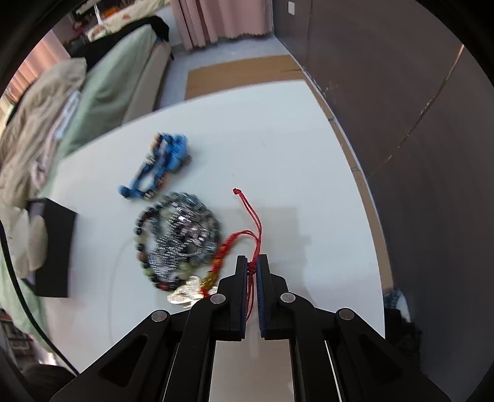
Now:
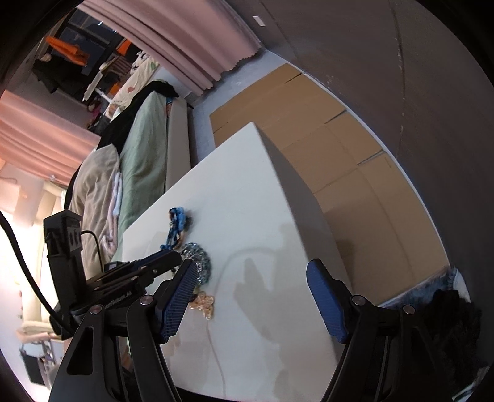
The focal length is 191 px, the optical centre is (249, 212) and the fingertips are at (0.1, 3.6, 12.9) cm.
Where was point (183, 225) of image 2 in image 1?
[180, 163]
